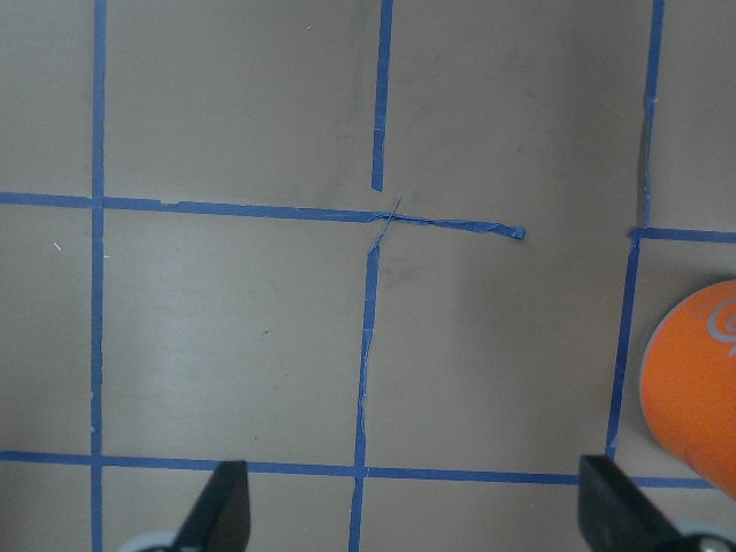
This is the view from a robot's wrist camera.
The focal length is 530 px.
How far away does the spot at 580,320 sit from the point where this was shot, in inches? 19.4 inches
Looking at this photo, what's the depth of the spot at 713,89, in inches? 18.4 inches
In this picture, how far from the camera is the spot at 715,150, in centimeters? 47.6 centimeters
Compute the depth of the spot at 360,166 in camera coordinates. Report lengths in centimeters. 47.0 centimeters
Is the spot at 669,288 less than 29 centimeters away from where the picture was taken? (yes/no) No
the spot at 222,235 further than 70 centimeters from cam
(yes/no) No
